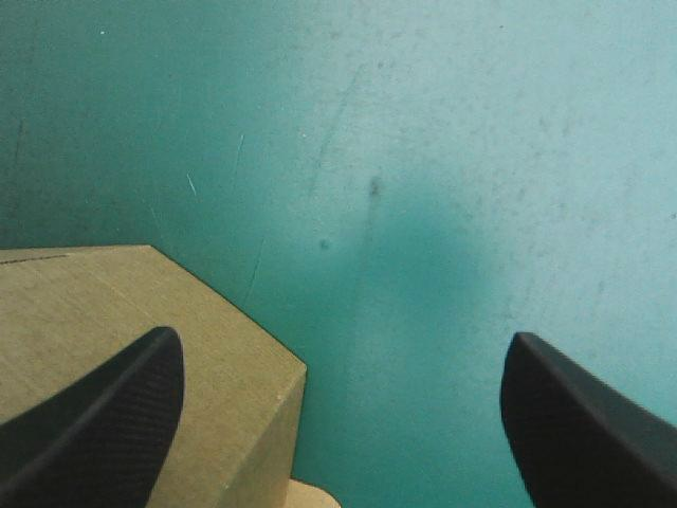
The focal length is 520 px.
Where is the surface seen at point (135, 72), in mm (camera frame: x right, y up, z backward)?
(-103, 80, -269)

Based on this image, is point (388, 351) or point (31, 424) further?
point (388, 351)

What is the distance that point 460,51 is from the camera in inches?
9.59

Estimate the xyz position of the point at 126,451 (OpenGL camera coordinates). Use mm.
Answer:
(-37, -39, -94)

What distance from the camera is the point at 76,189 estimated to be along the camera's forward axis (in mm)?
277

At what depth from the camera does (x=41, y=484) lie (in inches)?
2.64

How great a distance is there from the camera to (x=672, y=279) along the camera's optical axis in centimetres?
23.5

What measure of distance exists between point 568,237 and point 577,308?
33 millimetres

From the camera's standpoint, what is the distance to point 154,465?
0.352 ft

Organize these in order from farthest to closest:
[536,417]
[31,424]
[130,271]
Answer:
1. [130,271]
2. [536,417]
3. [31,424]

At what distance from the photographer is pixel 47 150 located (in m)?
0.279

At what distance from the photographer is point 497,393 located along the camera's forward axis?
0.819 feet

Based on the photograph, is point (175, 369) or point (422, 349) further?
point (422, 349)

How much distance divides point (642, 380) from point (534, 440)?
6.68 inches

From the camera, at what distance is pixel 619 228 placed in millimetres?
237

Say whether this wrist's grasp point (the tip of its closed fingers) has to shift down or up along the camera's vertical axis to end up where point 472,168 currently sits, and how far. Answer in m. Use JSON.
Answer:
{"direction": "up", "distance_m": 0.061}

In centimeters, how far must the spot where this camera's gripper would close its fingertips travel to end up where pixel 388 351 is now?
13.9

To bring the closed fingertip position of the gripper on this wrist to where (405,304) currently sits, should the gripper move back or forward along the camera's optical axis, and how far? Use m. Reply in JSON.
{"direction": "forward", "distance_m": 0.132}

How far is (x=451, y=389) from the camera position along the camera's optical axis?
25.3cm

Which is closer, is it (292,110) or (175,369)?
(175,369)

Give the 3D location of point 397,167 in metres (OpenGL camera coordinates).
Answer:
(0.029, 0.030, -0.251)

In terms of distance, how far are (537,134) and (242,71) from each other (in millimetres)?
144

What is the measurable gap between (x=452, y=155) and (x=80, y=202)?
0.632ft

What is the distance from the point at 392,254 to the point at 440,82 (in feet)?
0.277

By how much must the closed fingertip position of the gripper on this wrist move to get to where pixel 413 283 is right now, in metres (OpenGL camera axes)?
(0.035, 0.006, -0.131)

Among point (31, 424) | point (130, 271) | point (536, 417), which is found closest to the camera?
point (31, 424)

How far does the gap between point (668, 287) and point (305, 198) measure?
170 mm
